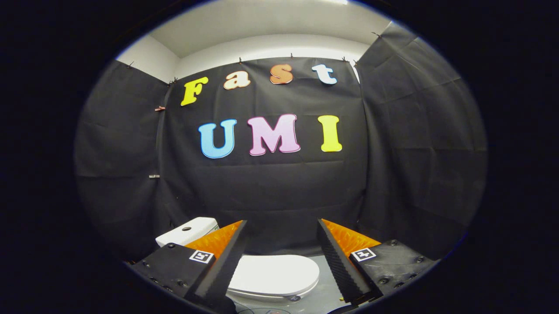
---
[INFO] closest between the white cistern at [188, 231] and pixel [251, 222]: the white cistern at [188, 231]
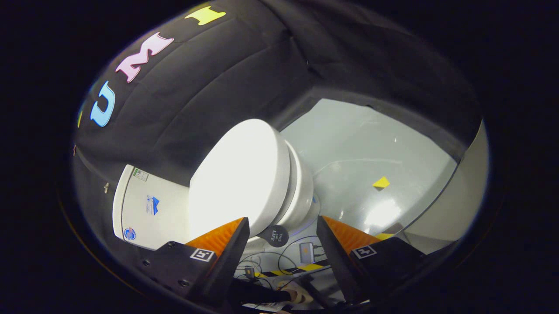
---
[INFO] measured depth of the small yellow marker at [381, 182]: 39.8 cm
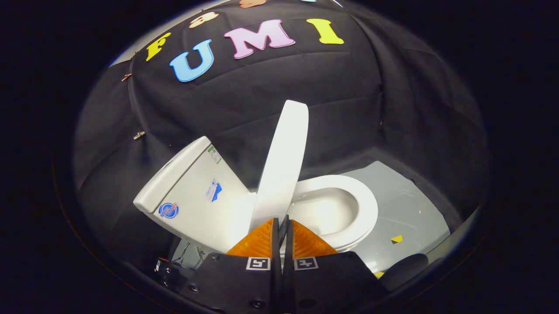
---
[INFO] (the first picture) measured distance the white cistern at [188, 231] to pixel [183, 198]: 75.7 cm
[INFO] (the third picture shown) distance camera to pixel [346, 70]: 62.8 cm
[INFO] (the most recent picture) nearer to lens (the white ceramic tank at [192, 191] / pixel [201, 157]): the white ceramic tank at [192, 191]
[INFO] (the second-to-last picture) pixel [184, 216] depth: 40.6 cm
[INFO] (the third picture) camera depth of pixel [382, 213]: 55.6 cm
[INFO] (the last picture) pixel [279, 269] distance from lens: 6.2 cm
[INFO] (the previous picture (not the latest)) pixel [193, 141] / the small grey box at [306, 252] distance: 92.6 cm
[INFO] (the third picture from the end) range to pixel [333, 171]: 102.7 cm
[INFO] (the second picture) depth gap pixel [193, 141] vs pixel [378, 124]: 27.0 cm
